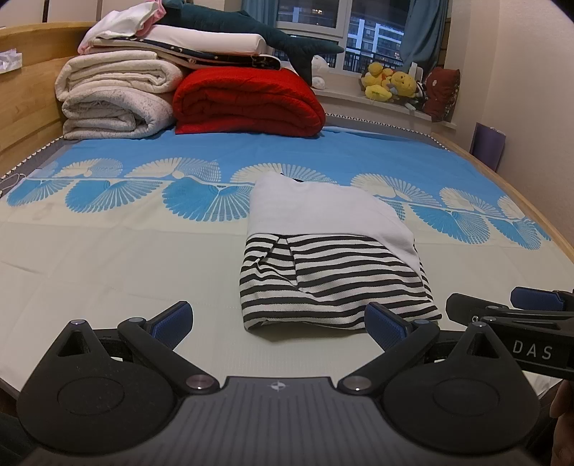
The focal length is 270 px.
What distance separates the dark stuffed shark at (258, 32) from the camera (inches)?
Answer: Depth: 34.1 in.
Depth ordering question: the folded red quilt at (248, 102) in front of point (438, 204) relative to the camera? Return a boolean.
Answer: False
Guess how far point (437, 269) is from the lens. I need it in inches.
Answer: That's 17.1 in.
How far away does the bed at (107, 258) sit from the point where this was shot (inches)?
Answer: Estimated at 14.8 in.
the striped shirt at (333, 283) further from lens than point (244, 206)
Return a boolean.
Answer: False
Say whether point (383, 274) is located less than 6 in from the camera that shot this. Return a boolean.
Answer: False
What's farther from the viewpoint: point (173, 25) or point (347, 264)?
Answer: My answer is point (173, 25).
